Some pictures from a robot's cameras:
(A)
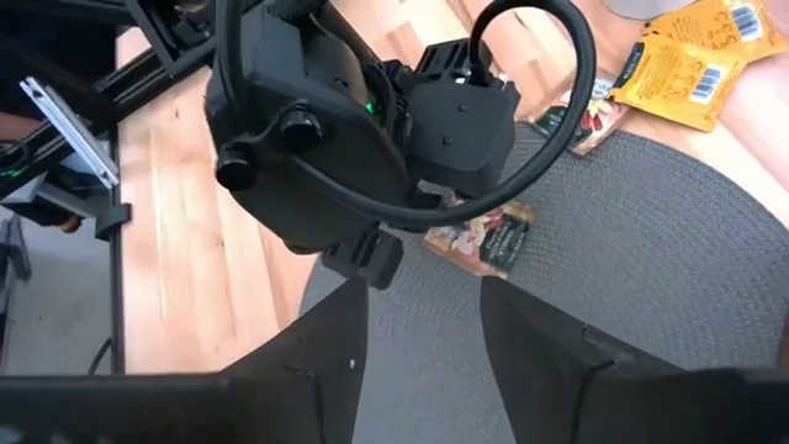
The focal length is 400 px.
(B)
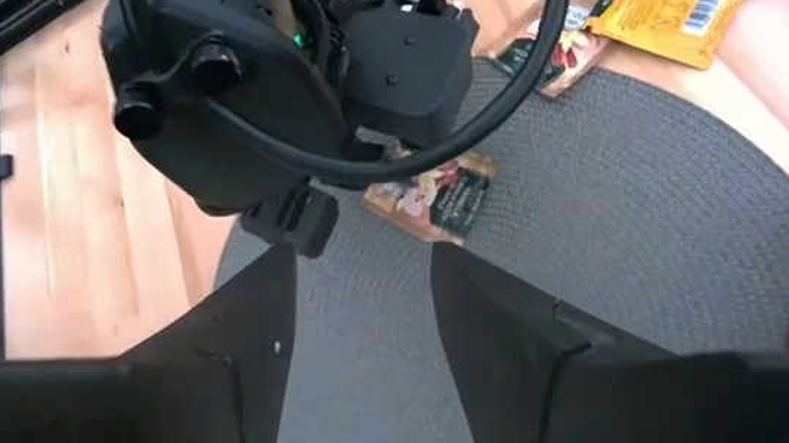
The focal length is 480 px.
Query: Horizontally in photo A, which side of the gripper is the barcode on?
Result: right
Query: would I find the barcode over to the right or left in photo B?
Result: right
